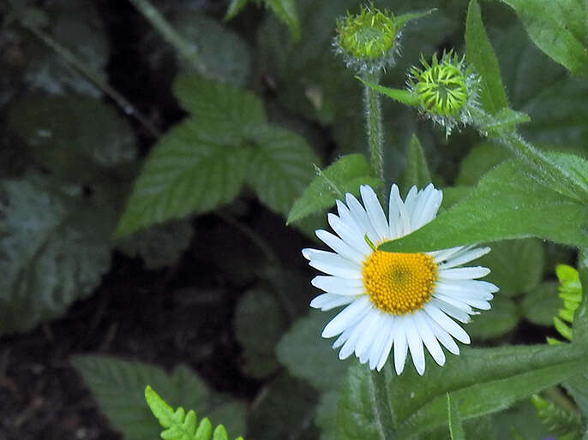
distance camera the broad green leaf near column 523, row 217 By my estimate, the broad green leaf near column 523, row 217 is 32.0 cm from the camera.
What's the grasp width for the white ray floret near column 394, row 282? In reality, the white ray floret near column 394, row 282 is 4.1 cm wide.
Next, the distance between the broad green leaf near column 523, row 217 and the white ray floret near column 394, row 282. From the broad green leaf near column 523, row 217 to the white ray floret near column 394, row 282 it is 4.4 cm.
